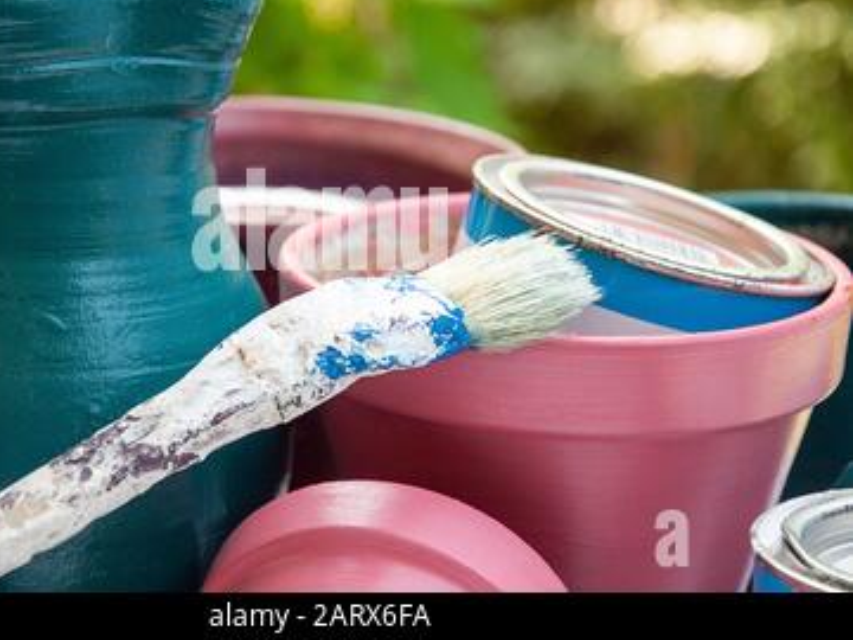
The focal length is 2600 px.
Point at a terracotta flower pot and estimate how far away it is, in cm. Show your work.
Pixel: (375, 548)
Edges: (228, 544), (541, 558)
Apparent size = √((541 - 228)² + (558 - 544)²) = 313 px
Physical size ≈ 7.5 cm
Distance from the camera = focal length · physical size / apparent size = 2600 · 7.5 / 313 = 62.3 cm
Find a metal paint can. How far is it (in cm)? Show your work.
Pixel: (650, 245)
Edges: (475, 183), (816, 302)
Apparent size = √((816 - 475)² + (302 - 183)²) = 361 px
Physical size ≈ 9.8 cm
Distance from the camera = focal length · physical size / apparent size = 2600 · 9.8 / 361 = 70.6 cm
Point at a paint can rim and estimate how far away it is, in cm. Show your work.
Pixel: (666, 207)
Edges: (477, 169), (832, 283)
Apparent size = √((832 - 477)² + (283 - 169)²) = 373 px
Physical size ≈ 10.1 cm
Distance from the camera = focal length · physical size / apparent size = 2600 · 10.1 / 373 = 70.4 cm
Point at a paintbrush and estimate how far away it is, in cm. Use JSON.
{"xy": [259, 392], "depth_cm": 63.0}
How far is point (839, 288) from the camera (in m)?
0.71
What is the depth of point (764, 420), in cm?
67.7
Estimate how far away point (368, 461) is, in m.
0.69
